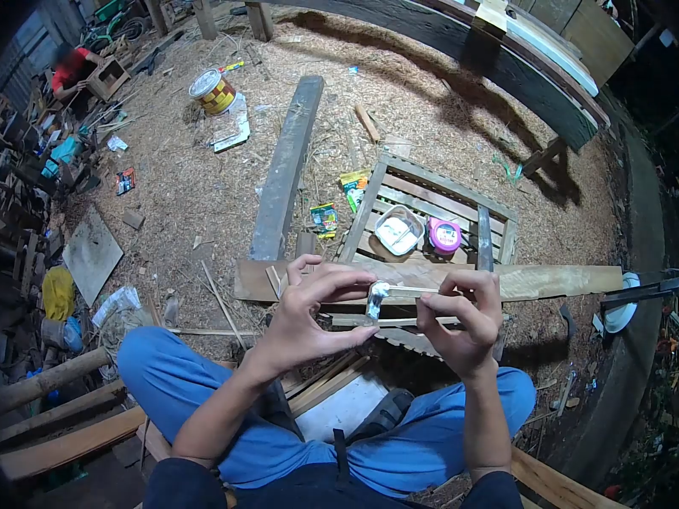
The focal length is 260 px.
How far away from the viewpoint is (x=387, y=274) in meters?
0.509

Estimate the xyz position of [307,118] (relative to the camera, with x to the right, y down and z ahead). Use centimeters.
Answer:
(-13.7, -57.7, 99.8)

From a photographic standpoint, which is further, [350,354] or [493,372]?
[350,354]

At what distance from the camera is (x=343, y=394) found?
2.065ft

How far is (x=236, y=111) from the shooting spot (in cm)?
106.9

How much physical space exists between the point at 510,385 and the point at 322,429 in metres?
0.498

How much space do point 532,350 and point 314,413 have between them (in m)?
0.973

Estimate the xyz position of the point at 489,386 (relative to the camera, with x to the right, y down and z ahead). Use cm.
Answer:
(17.9, 15.6, 24.4)

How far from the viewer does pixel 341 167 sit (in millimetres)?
1031

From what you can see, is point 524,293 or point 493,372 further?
point 524,293

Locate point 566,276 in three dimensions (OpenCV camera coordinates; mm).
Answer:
(599, 54, 495)

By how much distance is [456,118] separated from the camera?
108.2cm

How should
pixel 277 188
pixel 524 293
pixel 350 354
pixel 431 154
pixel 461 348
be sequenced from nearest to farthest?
pixel 461 348
pixel 524 293
pixel 350 354
pixel 277 188
pixel 431 154

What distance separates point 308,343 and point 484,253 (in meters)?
0.446

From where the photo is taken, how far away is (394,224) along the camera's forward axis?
1.925 feet

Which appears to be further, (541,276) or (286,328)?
(541,276)

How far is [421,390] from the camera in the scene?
2.830ft

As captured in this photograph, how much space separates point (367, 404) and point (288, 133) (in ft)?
3.349

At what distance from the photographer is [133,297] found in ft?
2.758

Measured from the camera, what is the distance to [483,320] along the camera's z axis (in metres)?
0.206

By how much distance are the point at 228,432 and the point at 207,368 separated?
12.3cm

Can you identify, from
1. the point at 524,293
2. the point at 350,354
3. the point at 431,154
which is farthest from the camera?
the point at 431,154

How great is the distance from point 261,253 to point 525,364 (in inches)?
47.03
